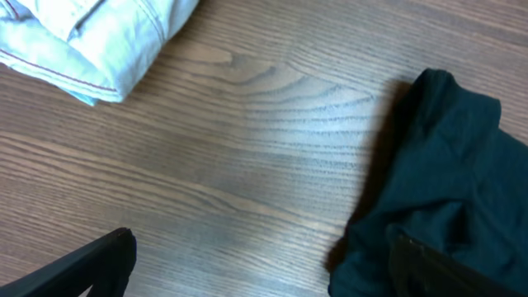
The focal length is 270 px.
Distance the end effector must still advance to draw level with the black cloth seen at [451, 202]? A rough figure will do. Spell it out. One hundred sixteen millimetres.
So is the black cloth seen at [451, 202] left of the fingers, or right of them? Right.
